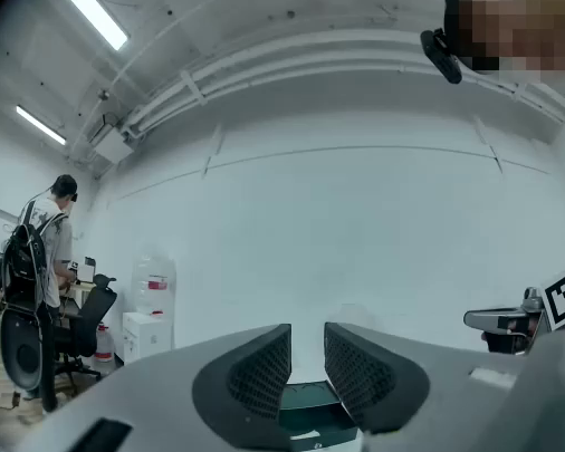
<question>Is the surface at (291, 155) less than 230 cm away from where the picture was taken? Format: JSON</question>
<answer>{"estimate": true}</answer>
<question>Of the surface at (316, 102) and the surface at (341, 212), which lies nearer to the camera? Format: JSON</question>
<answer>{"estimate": "surface at (341, 212)"}</answer>
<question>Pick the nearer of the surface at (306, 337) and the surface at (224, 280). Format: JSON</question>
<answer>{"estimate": "surface at (306, 337)"}</answer>
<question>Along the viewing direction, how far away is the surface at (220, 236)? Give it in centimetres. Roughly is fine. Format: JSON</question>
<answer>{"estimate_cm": 123}</answer>
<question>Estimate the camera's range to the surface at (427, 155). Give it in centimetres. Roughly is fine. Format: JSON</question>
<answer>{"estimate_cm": 89}</answer>
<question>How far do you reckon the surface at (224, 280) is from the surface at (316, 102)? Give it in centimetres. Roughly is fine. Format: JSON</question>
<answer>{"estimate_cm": 175}</answer>
